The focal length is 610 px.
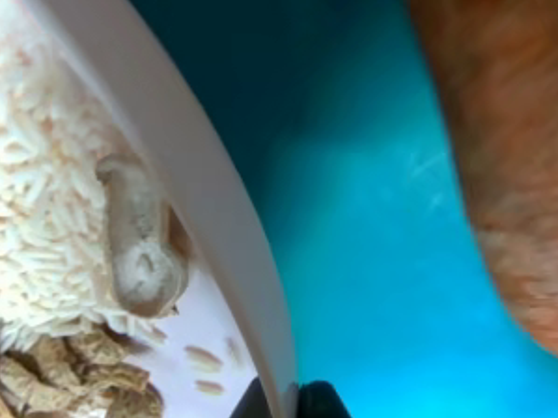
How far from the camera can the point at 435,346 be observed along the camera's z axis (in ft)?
0.48

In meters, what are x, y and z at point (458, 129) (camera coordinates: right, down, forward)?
(0.026, -0.012, 0.087)

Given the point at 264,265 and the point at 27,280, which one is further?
the point at 27,280

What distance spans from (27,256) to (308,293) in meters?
0.06

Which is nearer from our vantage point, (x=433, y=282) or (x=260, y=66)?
(x=260, y=66)

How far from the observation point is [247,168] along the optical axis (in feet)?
0.42

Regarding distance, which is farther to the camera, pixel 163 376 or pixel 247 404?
pixel 163 376

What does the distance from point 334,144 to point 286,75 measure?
17 mm

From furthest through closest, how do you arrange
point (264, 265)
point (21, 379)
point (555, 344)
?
point (21, 379) → point (555, 344) → point (264, 265)

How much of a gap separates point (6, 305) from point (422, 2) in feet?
0.31

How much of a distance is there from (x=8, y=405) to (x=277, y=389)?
0.08 meters

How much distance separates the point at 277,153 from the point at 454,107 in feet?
0.15

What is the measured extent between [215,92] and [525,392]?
0.10 metres

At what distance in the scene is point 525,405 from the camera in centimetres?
15.2

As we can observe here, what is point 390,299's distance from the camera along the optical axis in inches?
5.53

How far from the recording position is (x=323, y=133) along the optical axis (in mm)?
118

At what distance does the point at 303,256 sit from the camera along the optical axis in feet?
0.46

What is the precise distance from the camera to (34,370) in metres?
0.13

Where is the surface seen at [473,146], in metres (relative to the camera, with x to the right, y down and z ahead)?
(0.028, -0.009, 0.087)

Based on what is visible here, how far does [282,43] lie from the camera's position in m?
0.11

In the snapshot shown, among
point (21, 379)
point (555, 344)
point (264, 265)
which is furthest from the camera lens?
point (21, 379)

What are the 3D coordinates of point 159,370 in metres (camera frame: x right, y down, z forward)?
(-0.024, 0.032, 0.121)

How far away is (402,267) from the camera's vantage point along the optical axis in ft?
0.44
